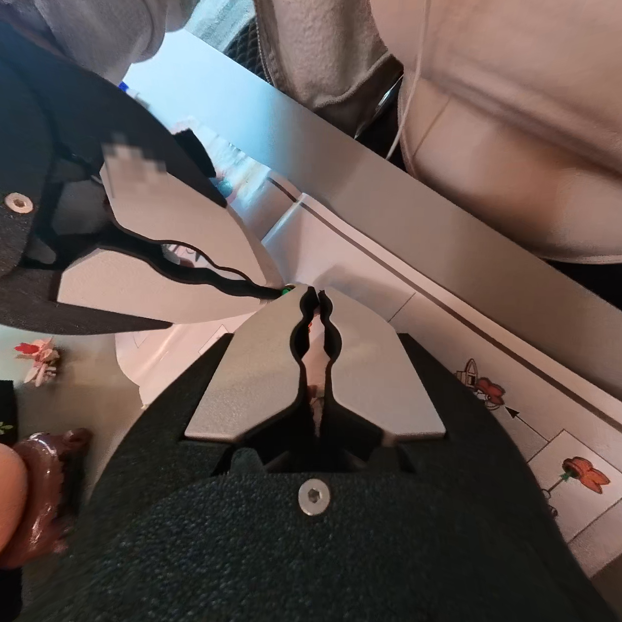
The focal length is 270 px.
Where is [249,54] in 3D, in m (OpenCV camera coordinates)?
(-0.070, -0.294, 0.307)

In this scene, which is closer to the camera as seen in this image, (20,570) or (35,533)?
(35,533)

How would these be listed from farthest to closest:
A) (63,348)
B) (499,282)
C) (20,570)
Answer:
(63,348), (20,570), (499,282)

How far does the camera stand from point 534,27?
93 mm

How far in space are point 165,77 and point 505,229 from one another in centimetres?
38.6

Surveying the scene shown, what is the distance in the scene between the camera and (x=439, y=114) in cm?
18.4

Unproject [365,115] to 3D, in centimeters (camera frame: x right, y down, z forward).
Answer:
(5.3, -19.2, 26.1)

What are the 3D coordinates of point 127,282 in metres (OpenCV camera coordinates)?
(-0.073, -0.012, 0.109)

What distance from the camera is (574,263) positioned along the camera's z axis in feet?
0.636

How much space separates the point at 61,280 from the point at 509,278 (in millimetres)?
174

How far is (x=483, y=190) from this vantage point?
180mm

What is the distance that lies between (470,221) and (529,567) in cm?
12.3

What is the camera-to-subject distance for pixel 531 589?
0.039 meters

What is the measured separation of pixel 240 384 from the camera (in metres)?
0.078

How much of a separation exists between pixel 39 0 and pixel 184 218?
97 mm

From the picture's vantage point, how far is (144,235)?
0.105m

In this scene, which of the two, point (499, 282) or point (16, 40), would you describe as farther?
point (499, 282)

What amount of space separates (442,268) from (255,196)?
0.136 metres

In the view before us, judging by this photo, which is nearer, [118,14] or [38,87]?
[38,87]

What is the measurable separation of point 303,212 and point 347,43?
0.449ft

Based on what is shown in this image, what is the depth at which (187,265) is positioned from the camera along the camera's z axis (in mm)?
194

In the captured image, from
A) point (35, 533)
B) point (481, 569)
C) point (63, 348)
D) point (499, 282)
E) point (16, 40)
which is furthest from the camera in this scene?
point (63, 348)

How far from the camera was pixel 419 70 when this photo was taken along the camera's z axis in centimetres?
14.2
